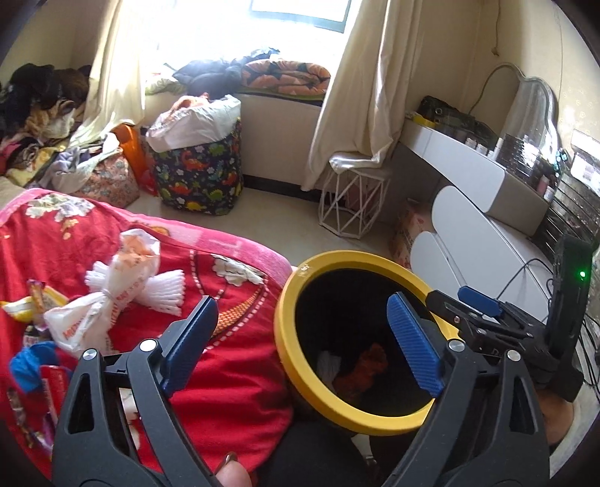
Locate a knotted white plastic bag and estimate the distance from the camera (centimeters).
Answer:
(113, 292), 17.6 centimeters

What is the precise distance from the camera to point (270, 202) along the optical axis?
4.783ft

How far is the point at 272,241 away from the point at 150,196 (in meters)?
0.878

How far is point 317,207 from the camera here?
1.511 metres

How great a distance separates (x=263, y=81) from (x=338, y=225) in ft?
3.172

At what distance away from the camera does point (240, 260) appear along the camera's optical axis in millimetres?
318

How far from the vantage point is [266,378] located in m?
0.216

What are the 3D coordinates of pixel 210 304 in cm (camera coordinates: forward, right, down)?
(10.3, -4.3, 3.2)

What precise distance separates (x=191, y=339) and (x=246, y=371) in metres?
0.159

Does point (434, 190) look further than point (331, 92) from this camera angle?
Yes

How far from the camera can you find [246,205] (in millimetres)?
1386

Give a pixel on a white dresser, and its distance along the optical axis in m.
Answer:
[488, 240], 0.448 m

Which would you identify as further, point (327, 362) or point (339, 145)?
point (339, 145)

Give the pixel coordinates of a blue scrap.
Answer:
(26, 363)

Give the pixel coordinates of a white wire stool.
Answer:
(354, 202)

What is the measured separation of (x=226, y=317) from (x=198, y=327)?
0.167 metres

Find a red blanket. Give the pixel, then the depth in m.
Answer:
(225, 375), 0.192 m

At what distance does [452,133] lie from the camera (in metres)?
0.948

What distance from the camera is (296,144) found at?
134.0 cm

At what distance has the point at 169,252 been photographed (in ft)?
0.914

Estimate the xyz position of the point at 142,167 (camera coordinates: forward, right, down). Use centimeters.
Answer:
(127.3, -108.8, -49.2)

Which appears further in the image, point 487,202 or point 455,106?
point 455,106

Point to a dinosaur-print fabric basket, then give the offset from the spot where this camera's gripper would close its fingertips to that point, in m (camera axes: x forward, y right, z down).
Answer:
(199,176), offset (0.904, -0.496, -0.341)
